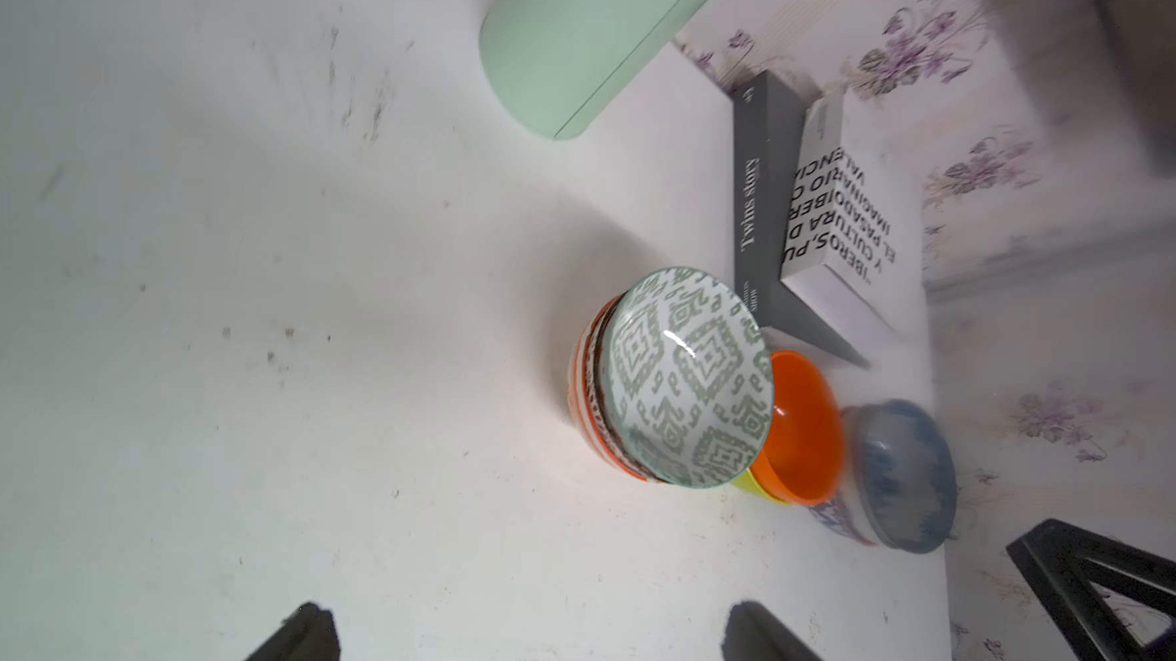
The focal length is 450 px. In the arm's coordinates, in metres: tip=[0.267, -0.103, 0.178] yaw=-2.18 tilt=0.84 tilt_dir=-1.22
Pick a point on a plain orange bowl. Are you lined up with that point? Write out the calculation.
Plain orange bowl: pixel (796, 469)
Spot straight below the gripper: (364, 528)
Gap right in the picture ≈ 0.327 m
Gap up in the picture ≈ 0.024 m
Picture right, in the arm's axes = (cos(yaw), sin(yaw)) = (cos(-2.18), sin(-2.18)) = (-0.572, -0.820)
Picture up, in the arm's axes = (-sin(yaw), cos(yaw)) = (0.820, -0.572)
Move = gap right * picture right + gap up * picture up = 0.327 * (-0.572, -0.820) + 0.024 * (0.820, -0.572) = (-0.167, -0.282) m
New position = tip + move = (0.267, -0.103) + (-0.167, -0.282) = (0.100, -0.385) m
Distance to move = sqrt((-0.167)^2 + (-0.282)^2) = 0.328 m
Lined up (within 0.02 m)? 0.328 >= 0.02, so no
